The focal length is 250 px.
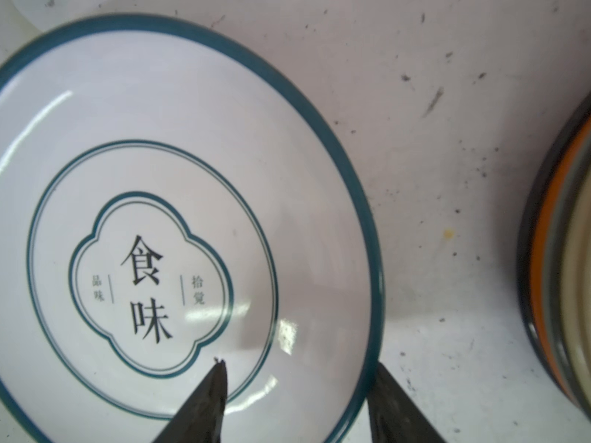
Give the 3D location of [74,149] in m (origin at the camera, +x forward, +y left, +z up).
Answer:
(0.102, 0.089, 0.027)

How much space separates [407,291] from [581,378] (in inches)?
2.09

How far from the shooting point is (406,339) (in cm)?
11.1

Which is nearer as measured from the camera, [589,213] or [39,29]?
[589,213]

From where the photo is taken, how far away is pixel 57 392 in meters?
0.11

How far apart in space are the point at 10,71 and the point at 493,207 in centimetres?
18.5

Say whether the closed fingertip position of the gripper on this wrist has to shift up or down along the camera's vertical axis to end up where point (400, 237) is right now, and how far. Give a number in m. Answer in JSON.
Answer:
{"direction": "up", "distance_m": 0.049}

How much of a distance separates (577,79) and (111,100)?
0.17m

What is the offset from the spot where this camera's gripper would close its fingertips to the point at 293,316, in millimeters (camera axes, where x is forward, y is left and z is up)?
(7, 0, 19)

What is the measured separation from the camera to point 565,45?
92 mm

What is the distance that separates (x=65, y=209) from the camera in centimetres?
10.8

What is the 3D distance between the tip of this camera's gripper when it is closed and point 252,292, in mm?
34

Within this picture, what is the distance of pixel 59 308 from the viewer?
4.50 inches

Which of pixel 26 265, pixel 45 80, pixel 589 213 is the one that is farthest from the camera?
pixel 26 265

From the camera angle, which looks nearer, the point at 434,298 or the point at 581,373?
the point at 581,373

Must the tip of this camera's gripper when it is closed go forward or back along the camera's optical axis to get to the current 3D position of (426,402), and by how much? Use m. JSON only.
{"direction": "forward", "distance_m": 0.021}

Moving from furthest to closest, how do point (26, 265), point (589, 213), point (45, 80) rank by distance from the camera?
point (26, 265) > point (45, 80) > point (589, 213)

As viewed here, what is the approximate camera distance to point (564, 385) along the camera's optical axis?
76mm

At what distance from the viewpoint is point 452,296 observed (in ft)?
0.35

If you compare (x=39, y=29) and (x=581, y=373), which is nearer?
(x=581, y=373)

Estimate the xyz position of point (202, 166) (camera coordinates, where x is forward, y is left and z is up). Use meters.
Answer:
(0.099, 0.037, 0.020)

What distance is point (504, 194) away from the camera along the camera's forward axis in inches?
3.91

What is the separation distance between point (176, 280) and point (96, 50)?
8.1 cm

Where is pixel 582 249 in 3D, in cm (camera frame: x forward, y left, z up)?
(6.3, -7.4, -0.7)

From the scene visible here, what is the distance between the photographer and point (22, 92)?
3.65 inches

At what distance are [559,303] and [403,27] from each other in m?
0.10

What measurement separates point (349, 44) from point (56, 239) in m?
0.15
